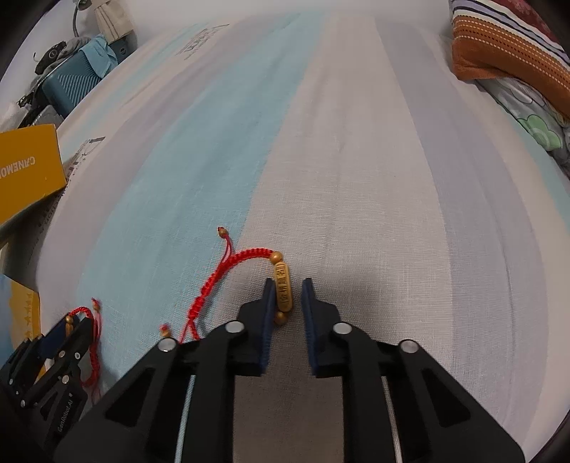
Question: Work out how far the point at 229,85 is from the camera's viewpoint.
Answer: 26.4 centimeters or so.

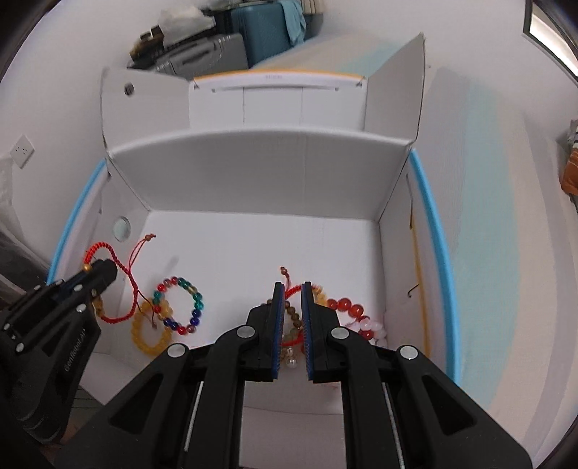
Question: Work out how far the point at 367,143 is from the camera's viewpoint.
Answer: 17.1 centimeters or so.

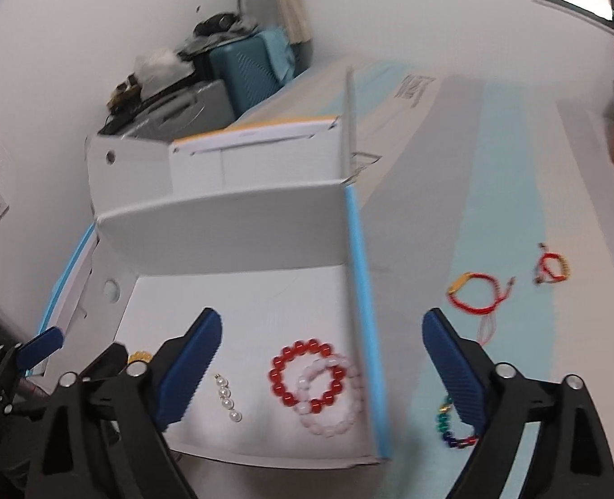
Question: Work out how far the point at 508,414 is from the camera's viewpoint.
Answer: 4.8 centimeters or so.

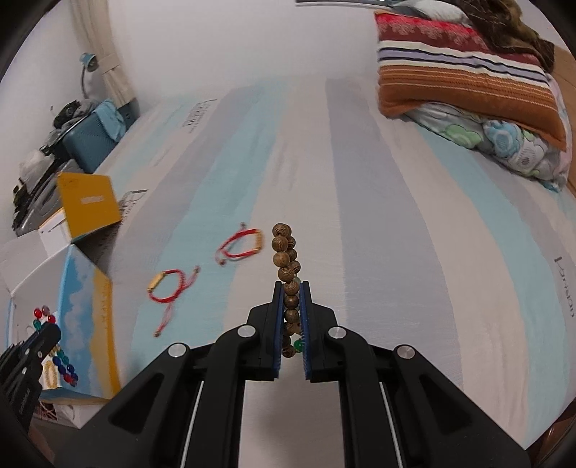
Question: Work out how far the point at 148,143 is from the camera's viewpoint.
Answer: 68.1 centimeters or so.

